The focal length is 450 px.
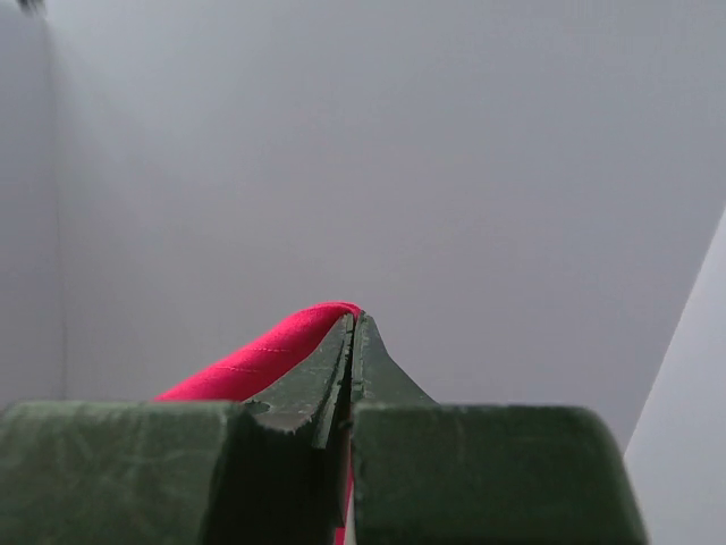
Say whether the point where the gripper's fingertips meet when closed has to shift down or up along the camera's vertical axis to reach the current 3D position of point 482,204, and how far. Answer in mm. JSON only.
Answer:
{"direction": "up", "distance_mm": 118}

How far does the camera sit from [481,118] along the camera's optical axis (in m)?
0.65

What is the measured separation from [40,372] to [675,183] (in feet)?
4.25

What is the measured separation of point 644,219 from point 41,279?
1161mm

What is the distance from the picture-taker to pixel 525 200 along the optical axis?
663mm

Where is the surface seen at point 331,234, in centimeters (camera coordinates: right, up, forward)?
(-6.9, 6.2, 77.3)

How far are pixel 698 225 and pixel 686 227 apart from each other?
13 millimetres

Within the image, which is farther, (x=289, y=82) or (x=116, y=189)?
(x=116, y=189)

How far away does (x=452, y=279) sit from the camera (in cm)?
73.3

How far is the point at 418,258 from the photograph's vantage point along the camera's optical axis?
739mm

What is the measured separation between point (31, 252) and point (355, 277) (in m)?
0.70

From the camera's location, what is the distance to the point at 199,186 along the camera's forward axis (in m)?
0.83

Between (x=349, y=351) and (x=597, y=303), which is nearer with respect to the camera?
(x=349, y=351)

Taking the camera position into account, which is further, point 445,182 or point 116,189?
point 116,189

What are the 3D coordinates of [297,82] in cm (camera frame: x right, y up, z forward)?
(-12.0, 30.3, 71.7)

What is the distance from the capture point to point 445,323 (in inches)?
29.83

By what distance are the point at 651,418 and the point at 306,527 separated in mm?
767

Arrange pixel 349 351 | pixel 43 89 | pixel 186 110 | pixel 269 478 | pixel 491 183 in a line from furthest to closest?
pixel 43 89 → pixel 186 110 → pixel 491 183 → pixel 349 351 → pixel 269 478

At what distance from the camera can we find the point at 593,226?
646 millimetres

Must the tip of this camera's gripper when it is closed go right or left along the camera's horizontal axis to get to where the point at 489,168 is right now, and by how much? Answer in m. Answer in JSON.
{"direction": "right", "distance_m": 0.181}

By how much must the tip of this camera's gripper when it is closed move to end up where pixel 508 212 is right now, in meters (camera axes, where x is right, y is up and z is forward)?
(0.213, 0.105, 0.527)

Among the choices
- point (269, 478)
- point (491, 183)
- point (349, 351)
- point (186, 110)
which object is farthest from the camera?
point (186, 110)

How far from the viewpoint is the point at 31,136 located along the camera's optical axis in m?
0.87

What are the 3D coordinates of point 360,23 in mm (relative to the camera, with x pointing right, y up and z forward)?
(-18, 370, 664)

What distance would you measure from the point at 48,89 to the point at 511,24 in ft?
2.88

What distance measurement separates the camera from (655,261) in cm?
63.5

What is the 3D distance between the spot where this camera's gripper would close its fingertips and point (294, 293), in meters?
0.69
